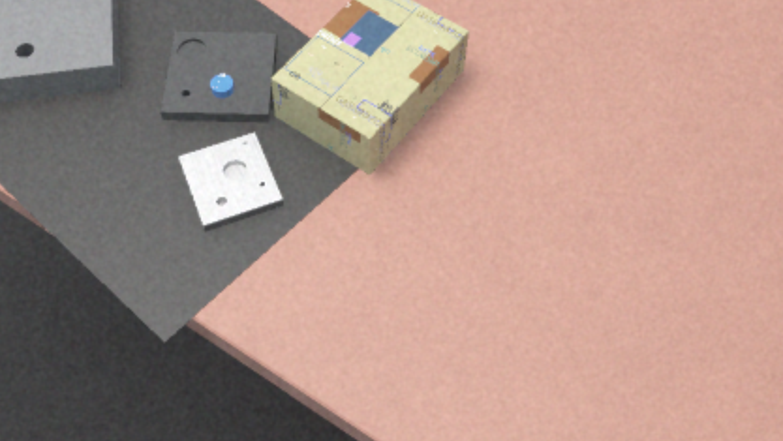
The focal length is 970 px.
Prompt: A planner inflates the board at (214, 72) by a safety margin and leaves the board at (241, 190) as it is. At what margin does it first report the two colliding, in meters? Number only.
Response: 0.02

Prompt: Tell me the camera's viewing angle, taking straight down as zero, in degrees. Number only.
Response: 31

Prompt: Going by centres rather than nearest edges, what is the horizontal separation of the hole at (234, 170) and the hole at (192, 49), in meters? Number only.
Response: 0.14

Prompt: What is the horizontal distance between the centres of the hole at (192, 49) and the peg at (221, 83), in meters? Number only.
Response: 0.06

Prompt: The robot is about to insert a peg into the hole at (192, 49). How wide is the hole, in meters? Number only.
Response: 0.03

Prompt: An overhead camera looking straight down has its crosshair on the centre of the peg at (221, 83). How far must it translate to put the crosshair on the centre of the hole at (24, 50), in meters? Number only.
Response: 0.18

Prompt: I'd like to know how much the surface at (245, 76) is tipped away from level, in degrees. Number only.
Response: 0

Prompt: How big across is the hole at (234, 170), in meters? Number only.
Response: 0.02

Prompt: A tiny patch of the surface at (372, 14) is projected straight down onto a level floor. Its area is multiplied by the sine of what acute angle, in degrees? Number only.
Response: 90

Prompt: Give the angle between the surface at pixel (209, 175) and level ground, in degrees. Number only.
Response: 0

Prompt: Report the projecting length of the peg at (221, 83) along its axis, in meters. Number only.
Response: 0.01

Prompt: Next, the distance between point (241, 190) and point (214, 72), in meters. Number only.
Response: 0.13

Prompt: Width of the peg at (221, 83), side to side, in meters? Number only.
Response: 0.02

